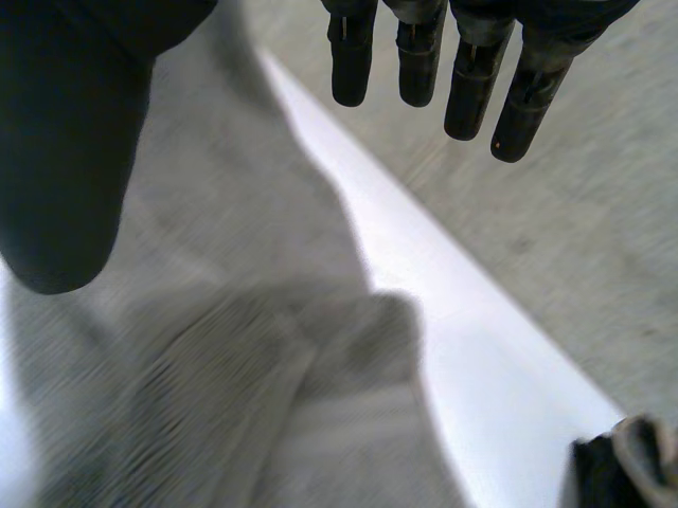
[request] Need depth of pixel x=104, y=355 from the camera.
1) 96.5 centimeters
2) 56.3 centimeters
3) 19.2 centimeters
4) 32.8 centimeters
[reply] 3)
[request] Tell me which of pixel x=408, y=393 and pixel x=129, y=435 sits nearer to the lens.
1) pixel x=408, y=393
2) pixel x=129, y=435
[reply] 2)
[request] which is nearer, pixel x=387, y=455 or pixel x=549, y=213
1) pixel x=387, y=455
2) pixel x=549, y=213
[reply] 1)
[request] how far away is pixel x=291, y=413 from the camera in this shot
1) 11.6 centimeters
2) 22.9 centimeters
[reply] 2)
